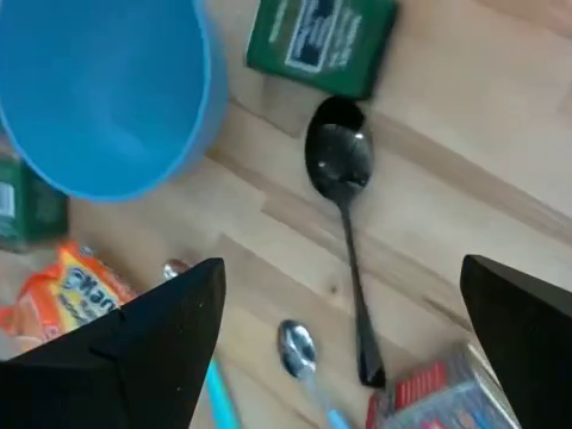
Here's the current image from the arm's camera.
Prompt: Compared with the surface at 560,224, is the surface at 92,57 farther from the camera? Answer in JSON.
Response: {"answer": true}

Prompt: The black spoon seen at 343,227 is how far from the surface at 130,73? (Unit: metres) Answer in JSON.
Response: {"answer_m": 0.191}

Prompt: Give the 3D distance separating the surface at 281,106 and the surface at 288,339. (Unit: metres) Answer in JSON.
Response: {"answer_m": 0.166}

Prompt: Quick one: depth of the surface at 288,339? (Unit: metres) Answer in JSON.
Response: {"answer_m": 0.285}

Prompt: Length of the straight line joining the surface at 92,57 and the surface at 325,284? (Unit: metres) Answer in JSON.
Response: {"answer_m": 0.231}

